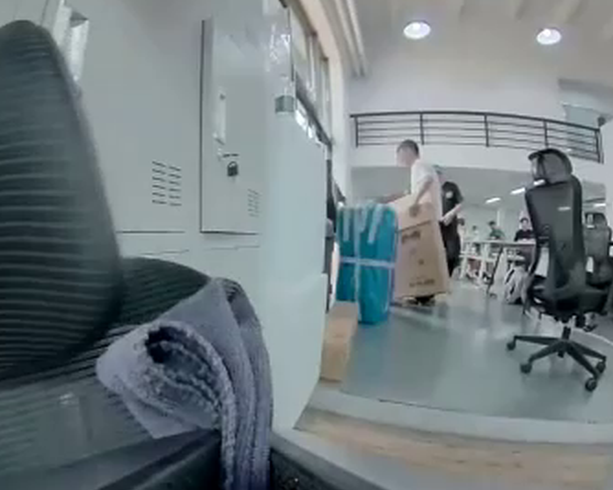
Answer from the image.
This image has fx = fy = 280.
Looking through the camera, point column 432, row 342 is about 190 centimetres away.
The camera sees point column 35, row 85 at a depth of 6 centimetres.
Relative to the camera, point column 452, row 160 sits at a depth of 637 centimetres.
The camera sees point column 435, row 228 at a depth of 266 centimetres.
Between point column 377, row 145 and point column 378, row 318, the one lying at greater depth is point column 377, row 145.
The estimated depth of point column 371, row 109 from the camera is 657 centimetres.
